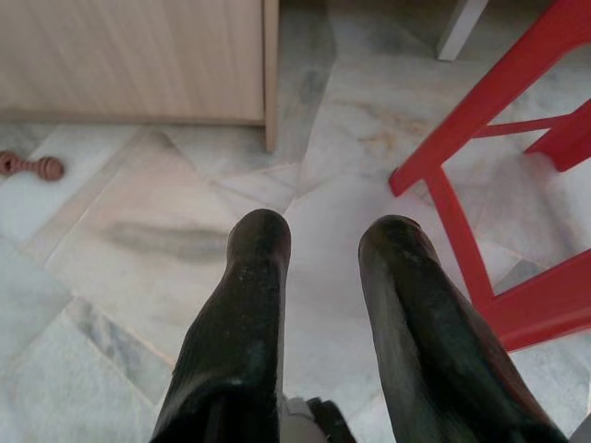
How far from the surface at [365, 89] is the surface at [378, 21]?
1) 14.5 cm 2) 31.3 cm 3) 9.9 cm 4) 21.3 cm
4
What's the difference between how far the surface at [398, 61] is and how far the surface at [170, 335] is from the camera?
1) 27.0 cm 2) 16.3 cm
1
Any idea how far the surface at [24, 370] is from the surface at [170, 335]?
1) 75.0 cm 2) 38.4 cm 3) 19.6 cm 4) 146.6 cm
3
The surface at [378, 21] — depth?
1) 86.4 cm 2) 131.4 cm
1
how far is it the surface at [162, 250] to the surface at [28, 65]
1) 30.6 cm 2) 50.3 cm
1
